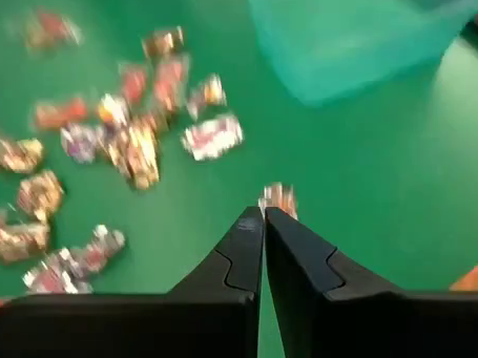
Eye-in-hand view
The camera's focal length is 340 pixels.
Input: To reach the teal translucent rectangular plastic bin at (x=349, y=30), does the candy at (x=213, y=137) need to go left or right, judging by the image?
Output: Right
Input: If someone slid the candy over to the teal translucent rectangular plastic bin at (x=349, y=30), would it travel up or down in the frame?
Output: Up
